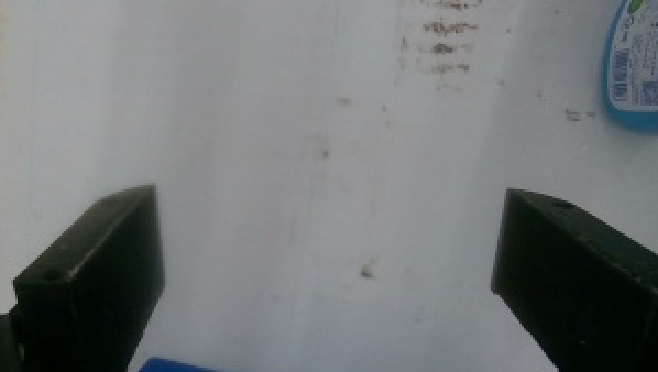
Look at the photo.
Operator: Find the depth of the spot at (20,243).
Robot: Somewhere near 29.5 centimeters.
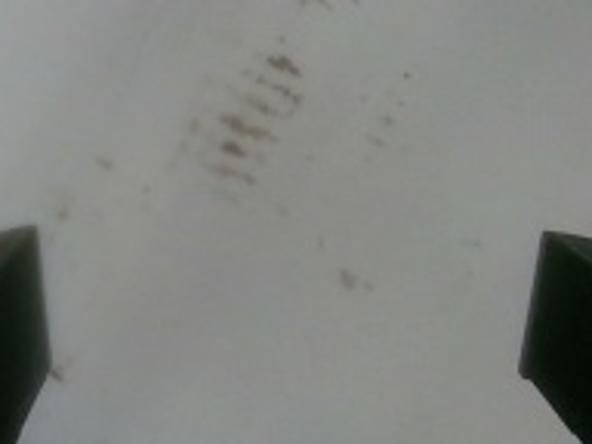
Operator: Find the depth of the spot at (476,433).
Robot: Somewhere near 31.4 centimeters.
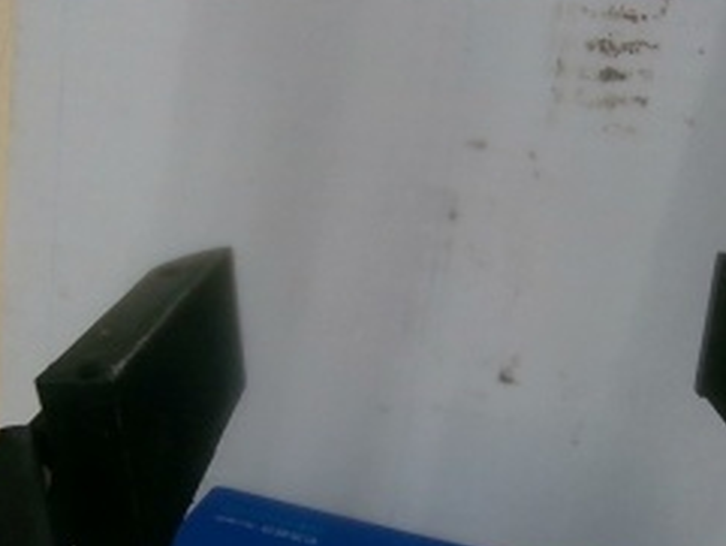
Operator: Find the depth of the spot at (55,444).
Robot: Somewhere near 7.1 centimeters.
